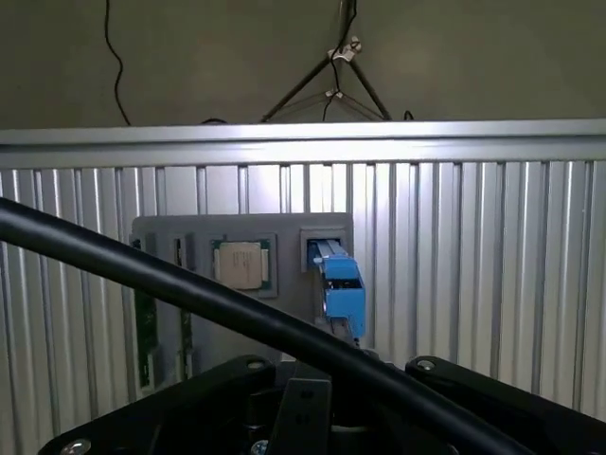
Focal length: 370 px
depth of point (489,439)
2.8 inches.
I'd like to know the distance between point (201,179) and point (575,97).
51.4 inches.
Is it the case that point (575,97) lies farther from the camera than point (294,348)? (yes/no)
Yes.
I'd like the distance from the camera to point (201,179).
13.9 inches.
In this picture, how far from the camera is point (546,46)?
45.5 inches.
Tell me the distance between the camera and point (556,386).
14.1 inches.
Distance of point (215,235) from the lens?
13.4 inches.
